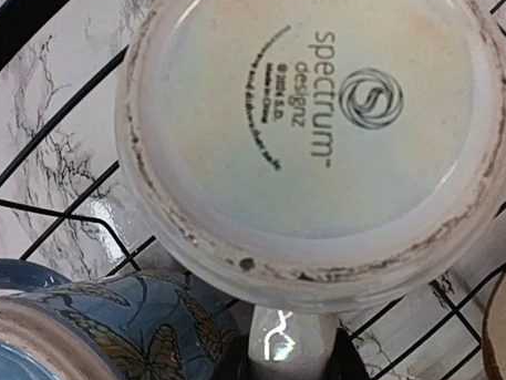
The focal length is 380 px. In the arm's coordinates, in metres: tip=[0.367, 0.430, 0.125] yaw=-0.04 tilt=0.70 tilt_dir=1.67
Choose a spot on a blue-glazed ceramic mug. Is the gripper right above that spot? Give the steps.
Blue-glazed ceramic mug: pixel (121, 350)
Where the gripper would land: (284, 347)
Gap right in the image ≈ -0.041 m
Gap up in the image ≈ -0.001 m
Image right, in the arm's axes = (cos(yaw), sin(yaw)) = (cos(-0.04), sin(-0.04)) = (0.999, -0.040)
Image up, in the arm's axes = (-sin(yaw), cos(yaw)) = (0.040, 0.999)
Move = gap right * image right + gap up * image up = -0.041 * (0.999, -0.040) + (-0.001) * (0.040, 0.999) = (-0.041, 0.001) m
New position = tip + move = (0.367, 0.430) + (-0.041, 0.001) = (0.326, 0.431) m
Length of the move = sqrt((-0.041)^2 + 0.001^2) = 0.041 m
Lined up (within 0.02 m)? 0.041 >= 0.02, so no
